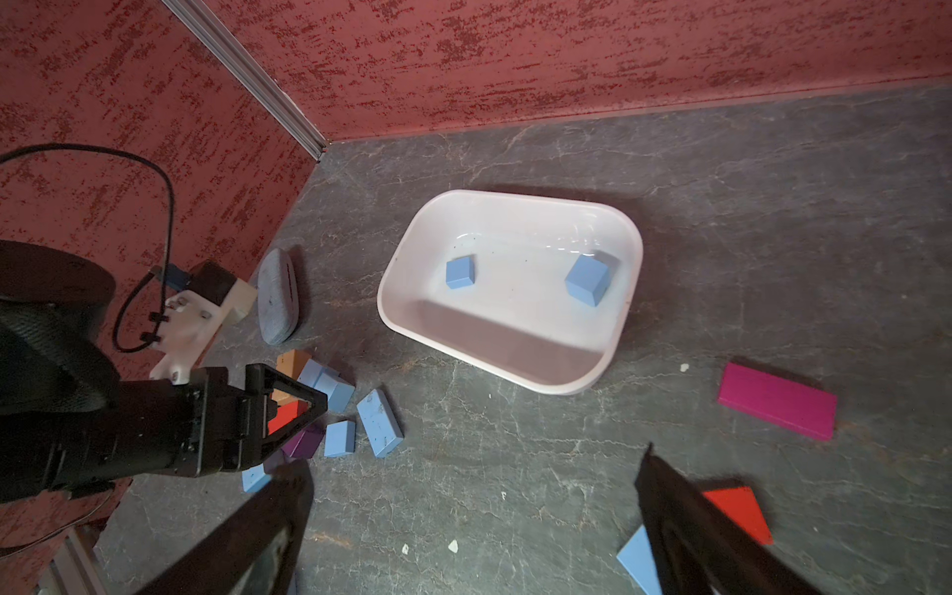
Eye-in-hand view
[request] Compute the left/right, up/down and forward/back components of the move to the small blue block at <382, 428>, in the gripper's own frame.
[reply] 93 mm left / 186 mm down / 188 mm forward
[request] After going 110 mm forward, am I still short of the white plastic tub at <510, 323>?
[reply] Yes
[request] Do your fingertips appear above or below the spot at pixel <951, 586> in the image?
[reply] Above
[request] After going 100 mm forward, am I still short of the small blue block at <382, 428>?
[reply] Yes
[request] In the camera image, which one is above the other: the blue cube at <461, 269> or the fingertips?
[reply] The blue cube at <461, 269>
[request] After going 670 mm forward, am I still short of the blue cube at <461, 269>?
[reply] No
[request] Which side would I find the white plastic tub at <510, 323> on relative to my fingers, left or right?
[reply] Right
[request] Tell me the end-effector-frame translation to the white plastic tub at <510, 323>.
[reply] 41 mm right / 97 mm down / 238 mm forward
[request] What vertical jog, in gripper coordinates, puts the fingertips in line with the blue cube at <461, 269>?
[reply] 64 mm down
